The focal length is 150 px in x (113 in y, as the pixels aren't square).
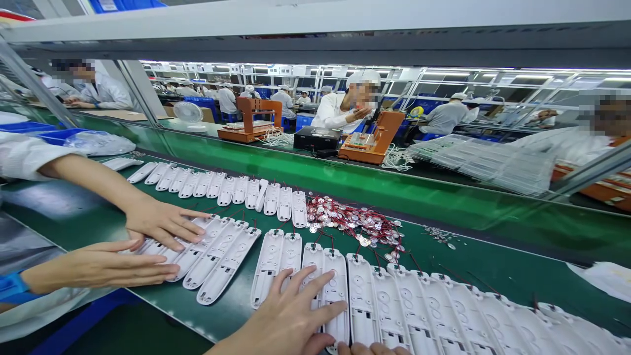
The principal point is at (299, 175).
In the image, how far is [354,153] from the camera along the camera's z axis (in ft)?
2.340

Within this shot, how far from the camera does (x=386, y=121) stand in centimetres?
62.7

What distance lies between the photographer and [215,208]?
0.384 metres

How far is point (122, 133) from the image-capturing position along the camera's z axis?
6.269ft

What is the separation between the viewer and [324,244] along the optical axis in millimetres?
307

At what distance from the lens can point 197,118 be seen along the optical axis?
3.158 feet

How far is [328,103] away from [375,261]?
47.21 inches

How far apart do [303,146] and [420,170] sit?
585 millimetres

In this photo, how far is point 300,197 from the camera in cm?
42.4

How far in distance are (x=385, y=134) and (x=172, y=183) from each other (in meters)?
0.815

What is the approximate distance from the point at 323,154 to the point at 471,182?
2.087 ft

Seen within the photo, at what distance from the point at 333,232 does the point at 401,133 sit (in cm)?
449.9

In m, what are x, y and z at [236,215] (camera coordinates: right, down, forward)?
(-0.150, 0.125, 0.361)

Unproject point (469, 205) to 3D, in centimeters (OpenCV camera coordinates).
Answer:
(72.2, 16.9, 64.5)

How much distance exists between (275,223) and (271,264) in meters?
0.105

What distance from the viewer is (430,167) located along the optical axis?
691 millimetres

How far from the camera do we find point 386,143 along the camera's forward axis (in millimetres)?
665

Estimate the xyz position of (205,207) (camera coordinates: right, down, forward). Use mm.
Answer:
(-241, 106, 387)
